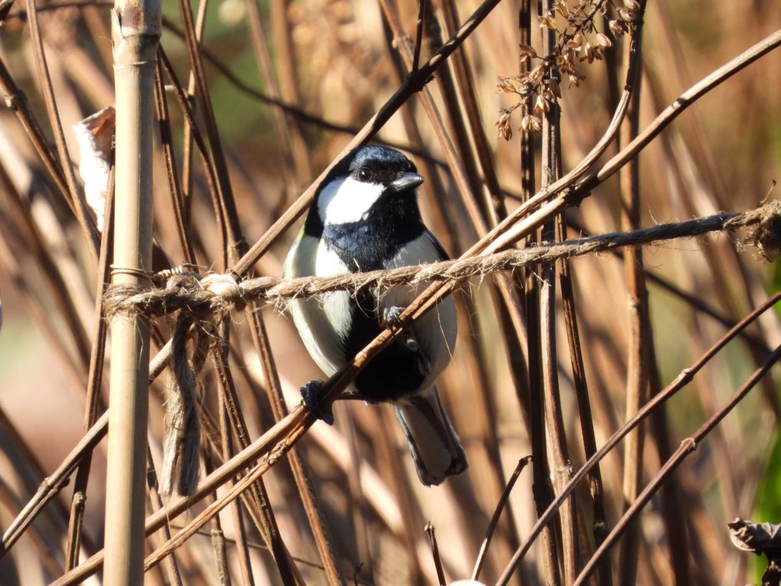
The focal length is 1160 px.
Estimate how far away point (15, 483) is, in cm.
44.1
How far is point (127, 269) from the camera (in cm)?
27.9
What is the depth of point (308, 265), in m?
0.388
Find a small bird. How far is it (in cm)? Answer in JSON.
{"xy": [348, 322], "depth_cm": 38.6}
